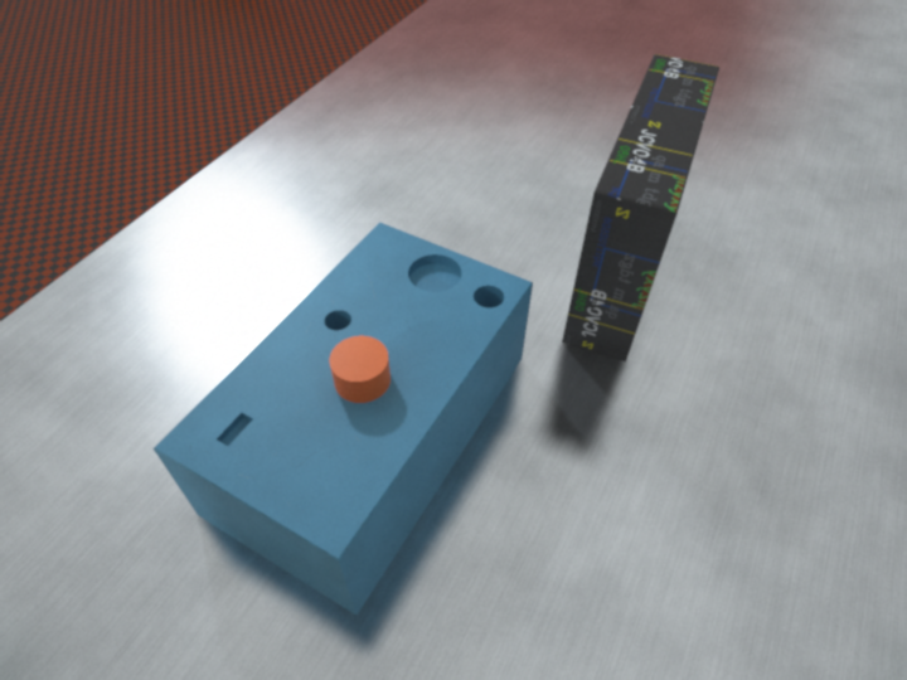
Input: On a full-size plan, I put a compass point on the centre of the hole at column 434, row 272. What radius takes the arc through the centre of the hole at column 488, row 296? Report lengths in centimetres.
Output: 2.9
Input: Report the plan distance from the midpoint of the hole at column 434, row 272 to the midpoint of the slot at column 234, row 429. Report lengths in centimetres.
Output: 11.3
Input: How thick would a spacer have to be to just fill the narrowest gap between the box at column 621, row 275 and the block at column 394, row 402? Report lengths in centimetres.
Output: 2.5
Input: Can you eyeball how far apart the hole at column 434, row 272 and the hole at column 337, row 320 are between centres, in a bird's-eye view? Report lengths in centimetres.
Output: 5.1
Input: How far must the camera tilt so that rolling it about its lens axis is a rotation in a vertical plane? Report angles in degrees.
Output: 50
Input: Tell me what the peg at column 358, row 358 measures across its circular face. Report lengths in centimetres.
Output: 2.3
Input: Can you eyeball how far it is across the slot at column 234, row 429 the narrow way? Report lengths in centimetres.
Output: 0.6
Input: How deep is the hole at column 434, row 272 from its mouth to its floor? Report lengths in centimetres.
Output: 0.6
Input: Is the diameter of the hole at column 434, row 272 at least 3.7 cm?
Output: no
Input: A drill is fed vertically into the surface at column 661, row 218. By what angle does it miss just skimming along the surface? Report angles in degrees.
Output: 0
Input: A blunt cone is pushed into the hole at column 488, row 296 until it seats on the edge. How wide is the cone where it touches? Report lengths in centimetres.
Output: 1.4
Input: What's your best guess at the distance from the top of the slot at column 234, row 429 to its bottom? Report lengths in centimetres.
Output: 0.4
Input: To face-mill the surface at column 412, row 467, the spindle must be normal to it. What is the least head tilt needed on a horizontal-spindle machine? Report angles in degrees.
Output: 1
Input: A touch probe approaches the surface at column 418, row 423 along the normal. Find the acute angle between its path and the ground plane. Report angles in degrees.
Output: 90
